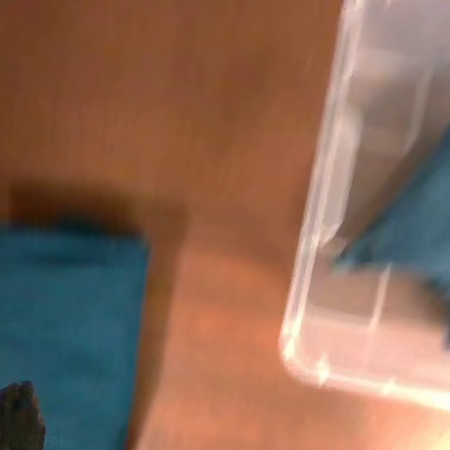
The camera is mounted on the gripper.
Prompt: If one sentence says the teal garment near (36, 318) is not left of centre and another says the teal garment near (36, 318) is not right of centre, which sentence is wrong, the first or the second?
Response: the first

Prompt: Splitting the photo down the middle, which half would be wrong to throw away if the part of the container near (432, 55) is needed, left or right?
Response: right

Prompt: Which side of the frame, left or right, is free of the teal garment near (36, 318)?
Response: right

